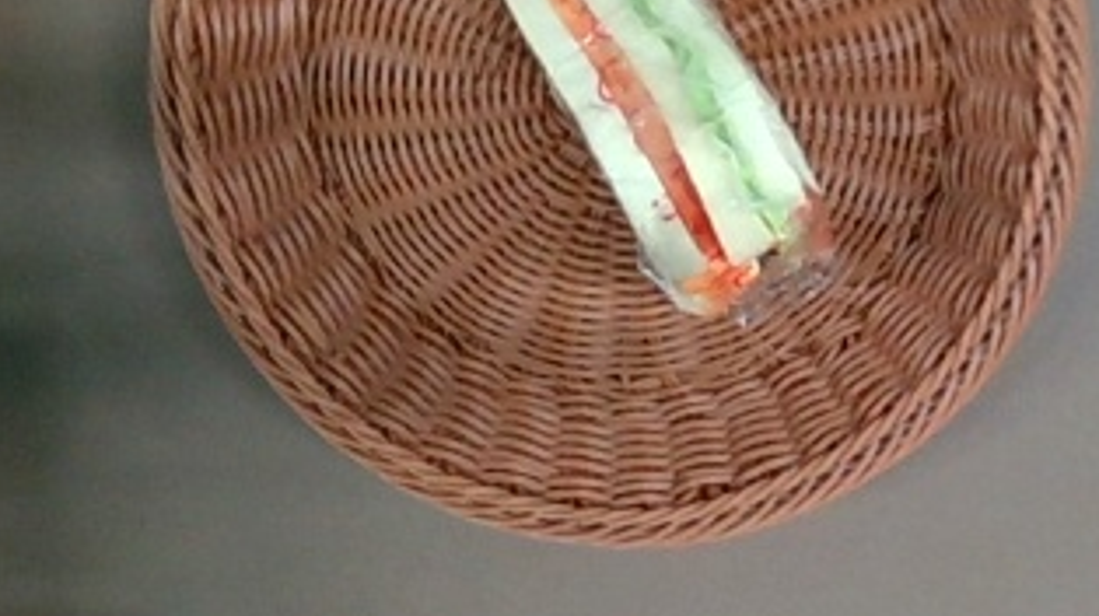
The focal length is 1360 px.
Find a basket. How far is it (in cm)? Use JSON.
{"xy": [302, 138], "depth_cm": 47.1}
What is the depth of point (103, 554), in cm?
53.7
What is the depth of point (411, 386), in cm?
47.9
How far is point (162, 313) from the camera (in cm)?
50.5
